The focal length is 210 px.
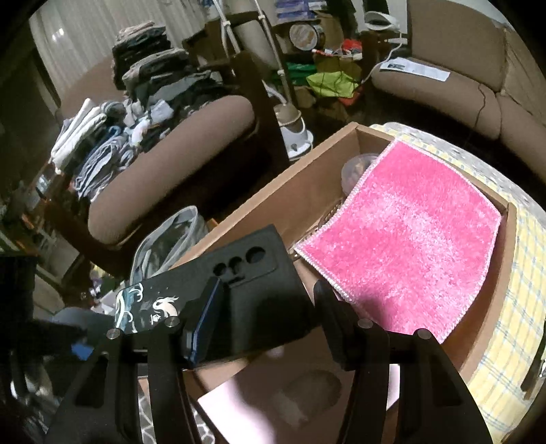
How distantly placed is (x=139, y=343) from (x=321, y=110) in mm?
1435

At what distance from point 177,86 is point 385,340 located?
83.9cm

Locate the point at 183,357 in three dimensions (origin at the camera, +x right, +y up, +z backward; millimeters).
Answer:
(-31, -48, -63)

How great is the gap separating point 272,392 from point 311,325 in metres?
0.091

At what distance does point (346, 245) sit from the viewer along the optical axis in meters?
0.170

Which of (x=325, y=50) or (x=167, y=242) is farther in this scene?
(x=325, y=50)

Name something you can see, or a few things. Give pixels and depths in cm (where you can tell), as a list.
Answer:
- brown sofa (460, 79)
- pale pink sheet (246, 410)
- clear lidded tub (358, 167)
- yellow checked cloth (512, 324)
- pink fuzzy cloth (409, 236): 14.2 cm

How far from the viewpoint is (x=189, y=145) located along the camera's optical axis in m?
0.605

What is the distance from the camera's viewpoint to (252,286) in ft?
0.399

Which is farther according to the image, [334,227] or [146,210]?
[146,210]

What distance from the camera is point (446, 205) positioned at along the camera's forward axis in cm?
13.3

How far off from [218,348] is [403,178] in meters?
0.204

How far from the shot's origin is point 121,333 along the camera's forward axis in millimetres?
63

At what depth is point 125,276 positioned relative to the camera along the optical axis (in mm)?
648

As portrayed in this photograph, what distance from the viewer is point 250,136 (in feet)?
2.396

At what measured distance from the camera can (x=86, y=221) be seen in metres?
0.506

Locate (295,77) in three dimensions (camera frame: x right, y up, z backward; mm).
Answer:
(187, 1017, -1165)

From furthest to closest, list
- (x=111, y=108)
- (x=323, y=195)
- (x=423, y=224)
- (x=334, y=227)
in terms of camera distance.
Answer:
(x=111, y=108) → (x=323, y=195) → (x=334, y=227) → (x=423, y=224)
